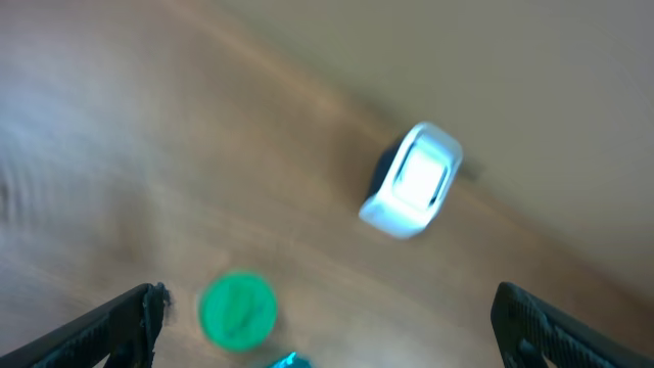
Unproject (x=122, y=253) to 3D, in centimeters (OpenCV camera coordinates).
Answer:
(-21.4, 7.1, 34.2)

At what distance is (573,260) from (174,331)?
0.755 metres

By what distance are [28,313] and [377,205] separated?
377 mm

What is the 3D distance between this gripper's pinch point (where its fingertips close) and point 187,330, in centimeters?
31.5

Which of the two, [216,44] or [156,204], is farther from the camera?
[216,44]

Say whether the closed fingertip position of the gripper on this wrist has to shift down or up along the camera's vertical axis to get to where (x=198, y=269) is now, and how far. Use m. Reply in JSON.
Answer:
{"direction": "down", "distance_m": 0.061}

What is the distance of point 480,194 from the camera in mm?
617

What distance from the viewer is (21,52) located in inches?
14.15

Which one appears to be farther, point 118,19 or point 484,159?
point 484,159

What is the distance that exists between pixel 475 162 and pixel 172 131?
47.8 centimetres

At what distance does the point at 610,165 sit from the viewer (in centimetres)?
48.5

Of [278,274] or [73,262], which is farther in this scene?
[278,274]

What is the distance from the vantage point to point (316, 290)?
422 mm

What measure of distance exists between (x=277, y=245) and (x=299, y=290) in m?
0.062

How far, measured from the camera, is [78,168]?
0.349 metres

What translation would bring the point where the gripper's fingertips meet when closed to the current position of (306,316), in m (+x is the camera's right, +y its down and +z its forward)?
(-0.026, 0.128, 0.310)

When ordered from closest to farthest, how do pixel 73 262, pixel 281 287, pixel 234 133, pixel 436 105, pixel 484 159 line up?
pixel 73 262 → pixel 281 287 → pixel 234 133 → pixel 436 105 → pixel 484 159

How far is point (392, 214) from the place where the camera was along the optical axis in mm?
446

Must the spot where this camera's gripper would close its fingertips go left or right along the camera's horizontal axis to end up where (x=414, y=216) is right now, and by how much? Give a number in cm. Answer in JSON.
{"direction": "right", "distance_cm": 11.8}

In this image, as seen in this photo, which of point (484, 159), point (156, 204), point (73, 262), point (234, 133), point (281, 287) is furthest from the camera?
point (484, 159)

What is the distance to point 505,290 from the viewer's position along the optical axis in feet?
0.293

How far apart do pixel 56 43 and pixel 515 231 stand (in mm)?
759

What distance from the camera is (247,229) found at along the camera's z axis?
40.8 cm

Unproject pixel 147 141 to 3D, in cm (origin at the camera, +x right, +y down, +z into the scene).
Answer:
(-21.2, -5.1, 38.8)

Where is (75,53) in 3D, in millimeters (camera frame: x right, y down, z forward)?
(-295, -153, 383)

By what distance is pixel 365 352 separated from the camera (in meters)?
0.424

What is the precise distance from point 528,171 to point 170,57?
0.574 meters
